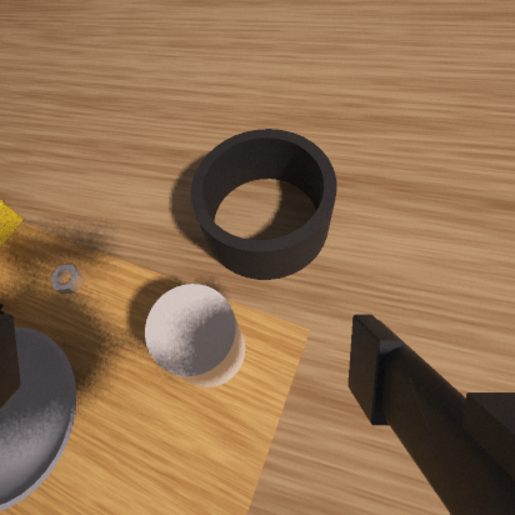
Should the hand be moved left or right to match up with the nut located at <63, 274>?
Left
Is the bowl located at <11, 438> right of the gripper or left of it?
Left
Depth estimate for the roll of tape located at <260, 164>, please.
29.0 centimetres
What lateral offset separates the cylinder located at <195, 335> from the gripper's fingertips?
Right by 0.1 centimetres
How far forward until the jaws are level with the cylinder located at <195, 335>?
7.4 centimetres
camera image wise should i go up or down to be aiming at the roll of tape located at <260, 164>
Up
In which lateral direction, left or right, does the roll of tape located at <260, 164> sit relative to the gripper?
Right
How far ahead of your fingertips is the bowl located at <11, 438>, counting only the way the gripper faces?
10.3 centimetres
